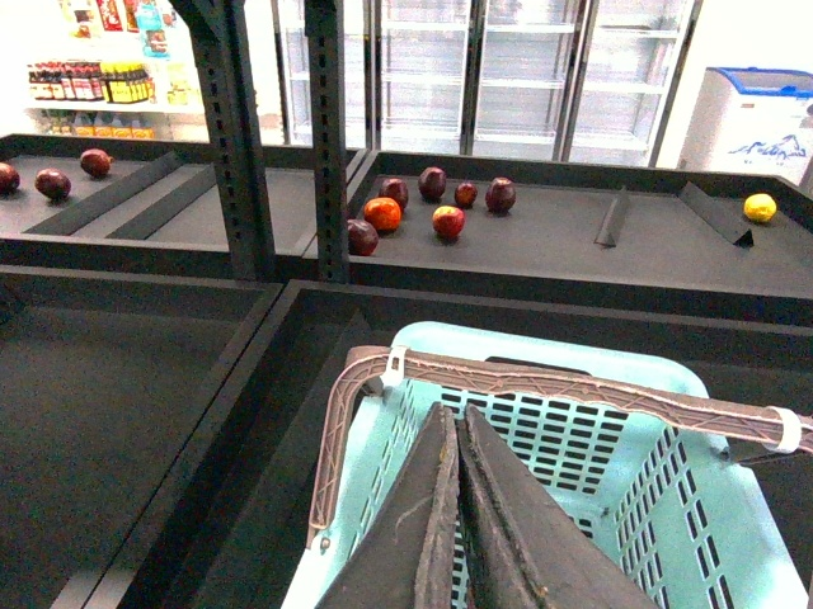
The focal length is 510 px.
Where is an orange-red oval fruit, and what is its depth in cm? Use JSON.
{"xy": [382, 209], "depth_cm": 117.0}
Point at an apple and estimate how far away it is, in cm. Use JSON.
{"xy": [447, 218], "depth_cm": 116.2}
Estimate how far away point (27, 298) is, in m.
0.896
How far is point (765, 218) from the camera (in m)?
1.309
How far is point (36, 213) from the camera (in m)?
1.256
